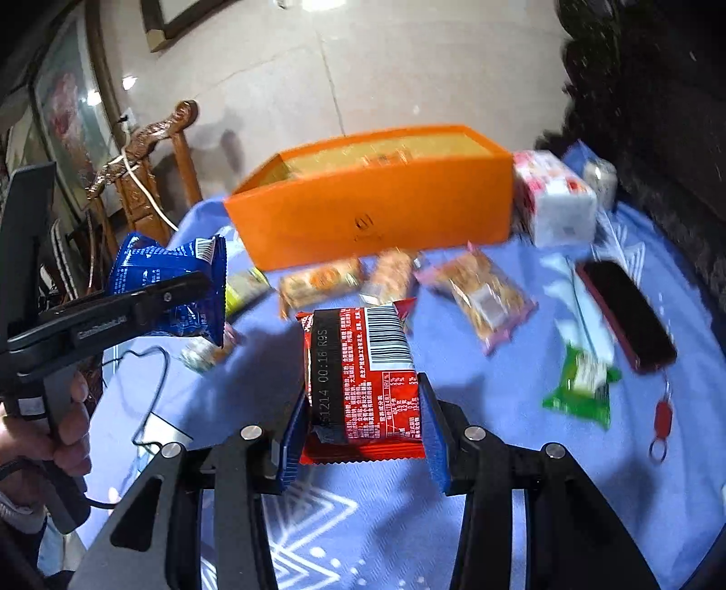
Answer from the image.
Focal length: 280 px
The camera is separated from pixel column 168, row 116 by 48.5 cm.
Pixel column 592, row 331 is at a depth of 19.7 cm.
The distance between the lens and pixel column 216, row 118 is 49.7 cm.
